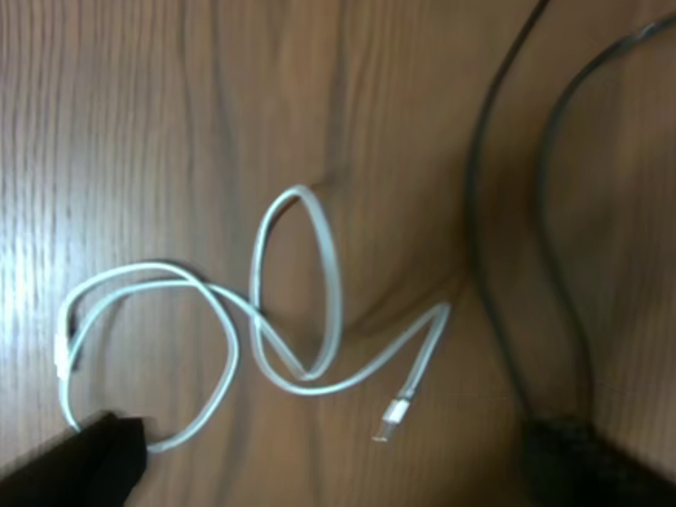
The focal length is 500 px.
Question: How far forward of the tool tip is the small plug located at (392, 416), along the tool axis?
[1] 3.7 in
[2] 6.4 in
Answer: 2

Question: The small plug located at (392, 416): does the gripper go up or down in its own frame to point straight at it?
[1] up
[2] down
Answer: 2

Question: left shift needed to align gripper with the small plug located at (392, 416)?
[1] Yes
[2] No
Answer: 2

